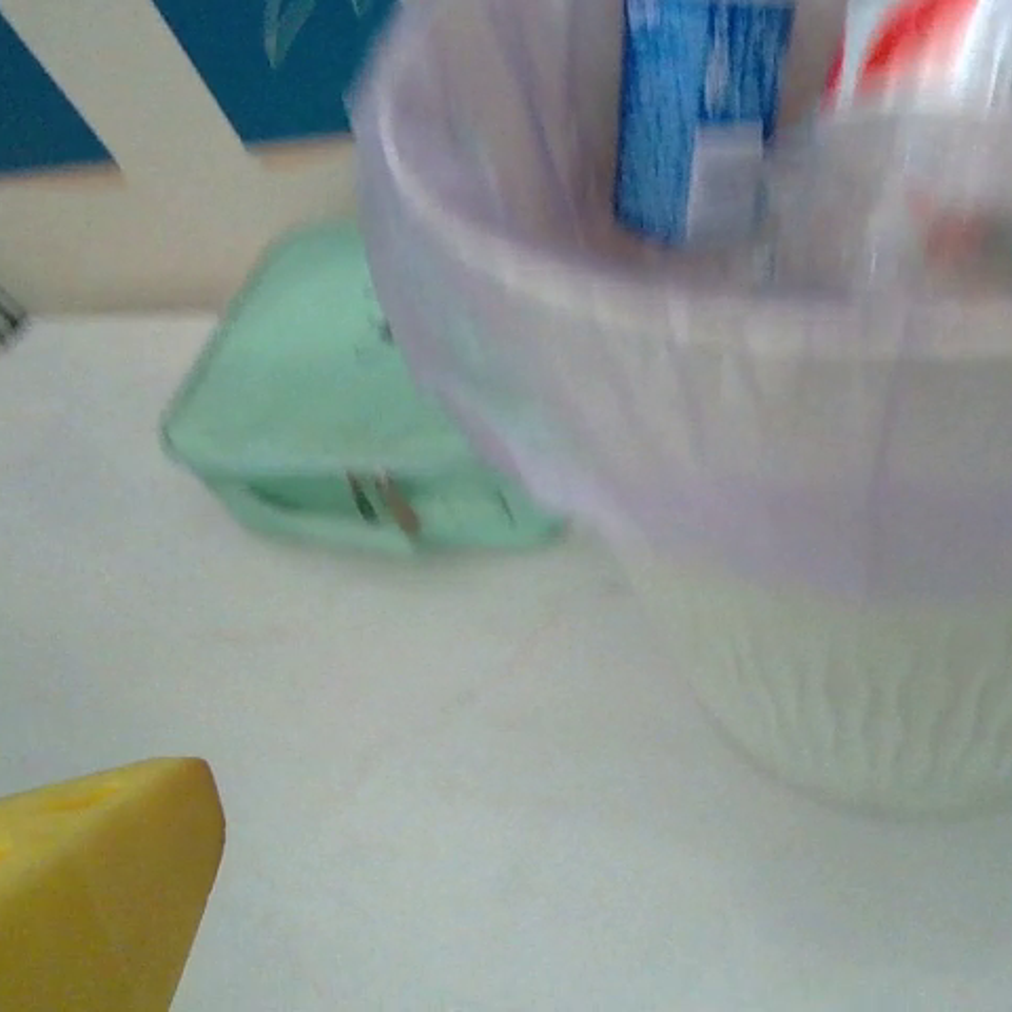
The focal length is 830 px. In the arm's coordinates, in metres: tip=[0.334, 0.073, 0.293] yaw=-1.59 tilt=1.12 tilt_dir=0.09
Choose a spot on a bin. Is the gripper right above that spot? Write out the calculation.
Bin: pixel (939, 528)
Spot straight below the gripper: below the picture
Offset right in the picture: about 0.048 m
Offset up in the picture: about 0.053 m
Picture right, in the arm's axes = (cos(yaw), sin(yaw)) = (cos(-1.59), sin(-1.59)) = (-0.019, -1.000)
Picture up, in the arm's axes = (-sin(yaw), cos(yaw)) = (1.000, -0.019)
Move = offset right * picture right + offset up * picture up = 0.048 * (-0.019, -1.000) + 0.053 * (1.000, -0.019) = (0.052, -0.049) m
Target = tip + move = (0.334, 0.073) + (0.052, -0.049) = (0.386, 0.024) m
Length of the move = sqrt(0.052^2 + (-0.049)^2) = 0.071 m
Lined up (within 0.02 m)? 0.071 >= 0.02, so no
